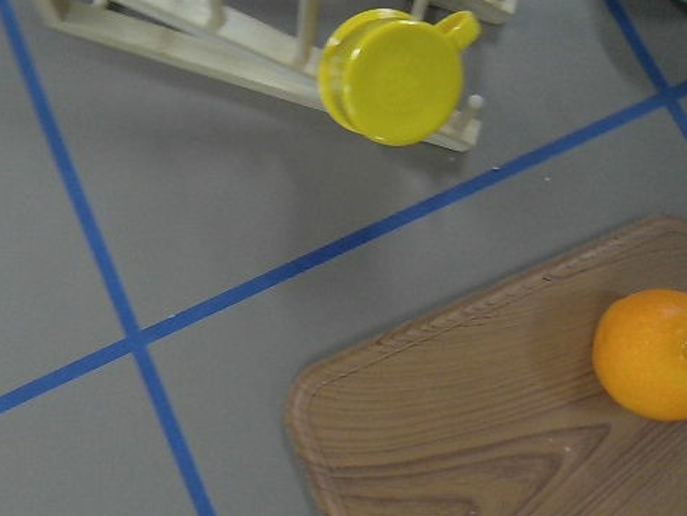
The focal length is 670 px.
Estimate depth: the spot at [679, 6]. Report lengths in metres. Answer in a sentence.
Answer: The spot at [679, 6] sits about 0.498 m away.
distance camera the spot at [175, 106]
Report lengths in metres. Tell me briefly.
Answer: Roughly 0.452 m from the viewpoint.
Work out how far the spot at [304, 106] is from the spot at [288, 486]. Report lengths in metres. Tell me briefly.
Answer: Straight line: 0.251 m.
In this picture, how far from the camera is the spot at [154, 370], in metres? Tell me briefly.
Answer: About 0.418 m from the camera.
